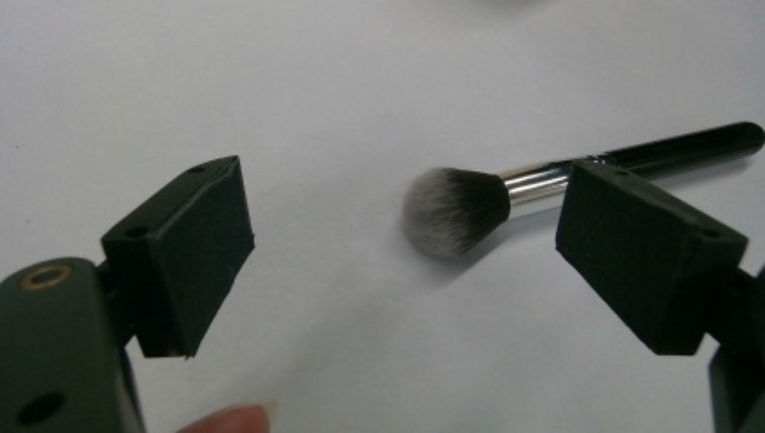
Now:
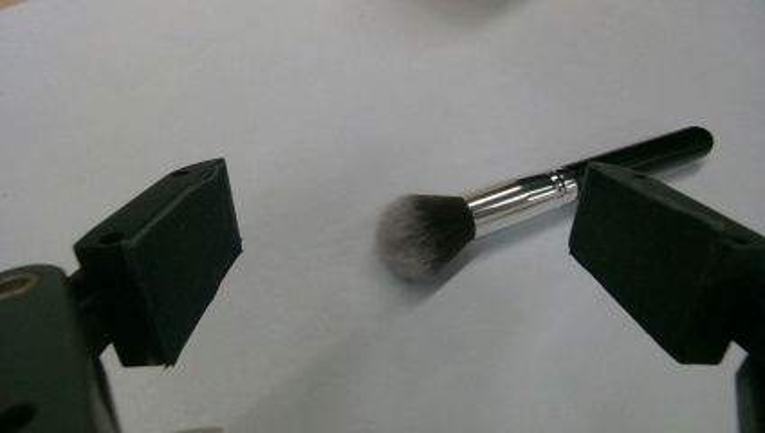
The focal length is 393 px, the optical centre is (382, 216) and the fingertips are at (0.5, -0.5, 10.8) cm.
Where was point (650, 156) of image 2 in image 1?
[693, 150]
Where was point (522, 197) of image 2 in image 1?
[558, 180]
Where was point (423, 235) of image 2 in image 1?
[456, 208]
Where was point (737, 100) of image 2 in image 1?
out of view
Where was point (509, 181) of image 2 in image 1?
[546, 163]
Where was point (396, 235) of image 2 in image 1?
[427, 207]
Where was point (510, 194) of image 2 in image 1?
[545, 176]
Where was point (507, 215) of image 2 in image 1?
[541, 198]
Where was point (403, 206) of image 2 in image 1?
[436, 177]
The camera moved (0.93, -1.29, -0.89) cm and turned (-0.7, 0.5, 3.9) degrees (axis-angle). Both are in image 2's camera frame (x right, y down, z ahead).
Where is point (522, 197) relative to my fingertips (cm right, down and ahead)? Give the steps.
In image 1: (558, 180)
Lens distortion: small
Without the rotation = (558, 180) rotated by (0.7, -0.5, -3.9) degrees = (551, 164)
Parallax in y = 164 - 197 = -33 px
Pixels from centre = 164 - 216 = -52 px
Depth = (focal length * move down - pixels from centre * move ahead) / parallax = (393 * (-1.29) - (-52) * (-0.89)) / (-33) = (-506.97 - 46.28) / (-33) = -553.25 / (-33) = 16.8 cm
Right of the camera = (x - centre x) * depth / focal length = (522 - 382) * 16.8 / 393 = 6.0 cm
Down from the camera = (y - centre y) * depth / focal length = (197 - 216) * 16.8 / 393 = -0.8 cm
Offset = (right, down, depth) - fingertips = (6.0, -0.8, 16.8) - (0.5, -0.5, 10.8) = (5.5, -0.3, 6.0) cm
Between the fingers? no
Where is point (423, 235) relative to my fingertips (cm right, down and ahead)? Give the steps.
In image 1: (456, 208)
Lens distortion: small
Without the rotation = (456, 208) rotated by (0.7, -0.5, -3.9) degrees = (452, 198)
Parallax in y = 198 - 235 = -37 px
Pixels from centre = 198 - 216 = -18 px
Depth = (focal length * move down - pixels from centre * move ahead) / parallax = (393 * (-1.29) - (-18) * (-0.89)) / (-37) = (-506.97 - 16.02) / (-37) = -522.99 / (-37) = 14.1 cm
Right of the camera = (x - centre x) * depth / focal length = (423 - 382) * 14.1 / 393 = 1.5 cm
Down from the camera = (y - centre y) * depth / focal length = (235 - 216) * 14.1 / 393 = 0.7 cm
Offset = (right, down, depth) - fingertips = (1.5, 0.7, 14.1) - (0.5, -0.5, 10.8) = (1.0, 1.2, 3.3) cm
Between the fingers? no
